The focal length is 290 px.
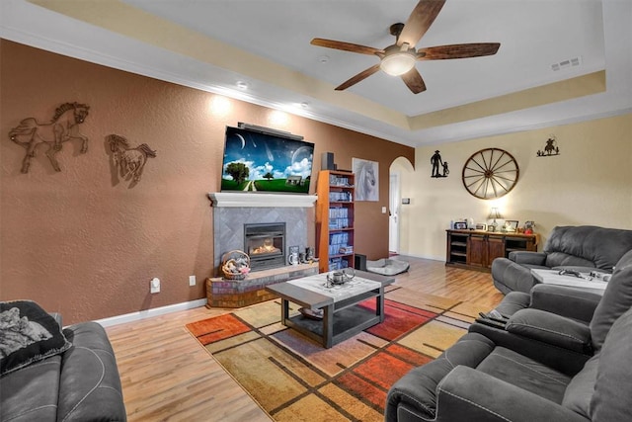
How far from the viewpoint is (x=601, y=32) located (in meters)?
2.89

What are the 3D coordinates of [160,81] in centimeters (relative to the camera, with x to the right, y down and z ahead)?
(-178, -148, 331)

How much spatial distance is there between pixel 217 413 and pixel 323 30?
341 cm

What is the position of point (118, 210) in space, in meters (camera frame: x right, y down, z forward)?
(-2.09, -0.01, 3.05)

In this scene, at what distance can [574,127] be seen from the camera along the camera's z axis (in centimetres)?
499

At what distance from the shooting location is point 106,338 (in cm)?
178

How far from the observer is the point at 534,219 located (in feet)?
17.7

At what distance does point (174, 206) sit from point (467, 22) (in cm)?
367

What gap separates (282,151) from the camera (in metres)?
4.25

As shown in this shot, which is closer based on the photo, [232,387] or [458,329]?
[232,387]

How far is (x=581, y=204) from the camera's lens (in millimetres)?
4938

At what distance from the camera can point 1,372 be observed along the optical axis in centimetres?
132

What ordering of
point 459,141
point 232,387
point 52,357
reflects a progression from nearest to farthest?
point 52,357 → point 232,387 → point 459,141

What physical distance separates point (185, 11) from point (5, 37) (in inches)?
60.1

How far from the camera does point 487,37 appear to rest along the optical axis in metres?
3.05

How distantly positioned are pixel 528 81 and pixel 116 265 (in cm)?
578

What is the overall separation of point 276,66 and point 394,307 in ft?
11.0

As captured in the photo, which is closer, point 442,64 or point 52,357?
point 52,357

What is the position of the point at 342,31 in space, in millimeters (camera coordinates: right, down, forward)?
(271, -1863, 2990)

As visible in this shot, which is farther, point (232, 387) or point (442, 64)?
point (442, 64)

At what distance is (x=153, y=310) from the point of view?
328 centimetres

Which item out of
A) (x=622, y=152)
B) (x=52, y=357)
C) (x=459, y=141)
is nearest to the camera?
(x=52, y=357)

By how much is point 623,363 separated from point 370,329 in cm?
225
